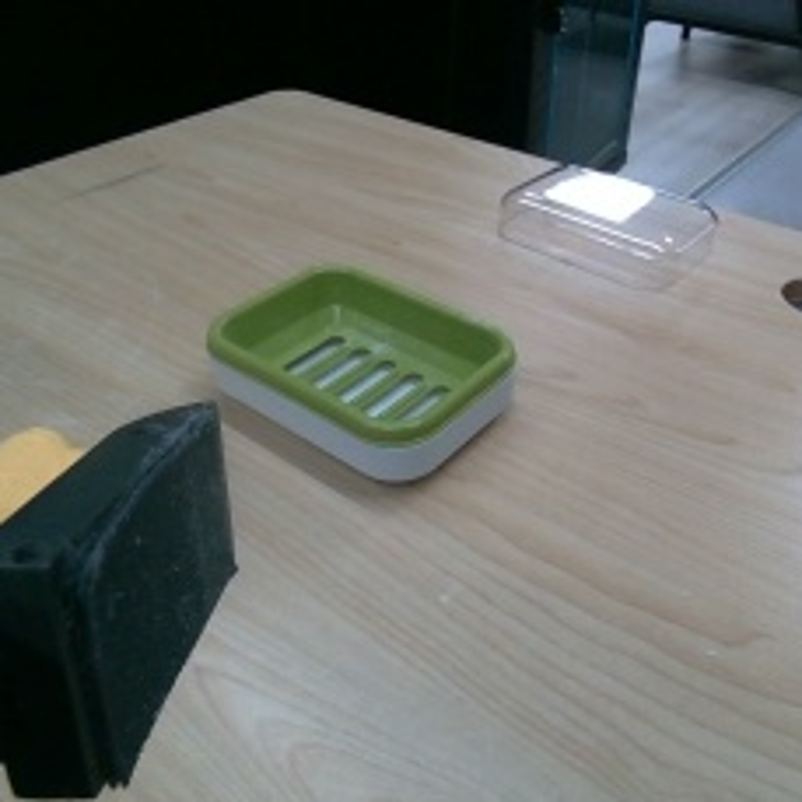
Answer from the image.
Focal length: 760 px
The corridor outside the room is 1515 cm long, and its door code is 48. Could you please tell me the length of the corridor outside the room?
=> 1515 cm
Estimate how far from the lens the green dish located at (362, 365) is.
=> About 377 mm from the camera.
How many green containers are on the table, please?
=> There is one green container on the table.
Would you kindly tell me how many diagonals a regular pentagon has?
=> A regular pentagon has five diagonals.
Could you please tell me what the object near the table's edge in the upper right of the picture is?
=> A clear plastic cover
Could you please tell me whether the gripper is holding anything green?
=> No, the gripper isn't holding anything green.
